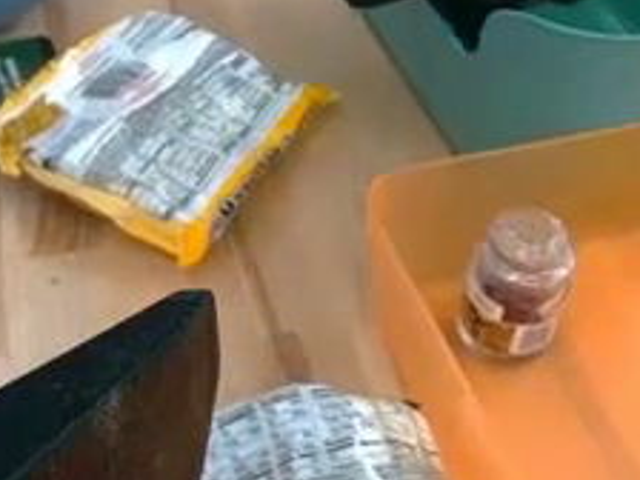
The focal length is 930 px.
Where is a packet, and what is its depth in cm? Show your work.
Position in the image: (150, 124)
Endpoints: (44, 68), (257, 178)
Span in pixels = sqrt((257 - 44)^2 + (178 - 68)^2) = 240 px
Real span: about 10.8 cm
Depth = focal length * real span / span in pixels = 930 * 10.8 / 240 = 41.9 cm
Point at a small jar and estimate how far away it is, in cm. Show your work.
Position in the image: (518, 275)
Endpoints: (499, 354), (535, 210)
Span in pixels = sqrt((535 - 499)^2 + (354 - 210)^2) = 148 px
Real span: about 6.2 cm
Depth = focal length * real span / span in pixels = 930 * 6.2 / 148 = 39.0 cm
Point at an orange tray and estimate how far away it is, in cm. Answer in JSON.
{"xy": [621, 444], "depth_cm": 36.8}
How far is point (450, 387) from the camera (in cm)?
32.5
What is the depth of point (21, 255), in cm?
39.7
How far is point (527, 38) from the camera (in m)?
0.367
